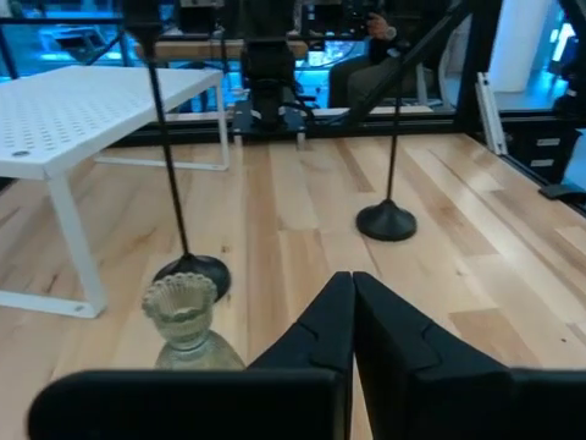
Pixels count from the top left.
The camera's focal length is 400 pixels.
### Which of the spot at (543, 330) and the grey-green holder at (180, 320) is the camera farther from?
The spot at (543, 330)

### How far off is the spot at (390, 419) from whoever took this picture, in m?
Approx. 0.070 metres

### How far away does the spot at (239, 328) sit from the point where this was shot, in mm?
Approx. 318 millimetres

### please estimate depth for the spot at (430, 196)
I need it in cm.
Approx. 50.1 centimetres

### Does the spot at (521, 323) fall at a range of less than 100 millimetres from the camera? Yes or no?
No

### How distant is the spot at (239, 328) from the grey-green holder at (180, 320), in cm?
Approx. 11.6 centimetres

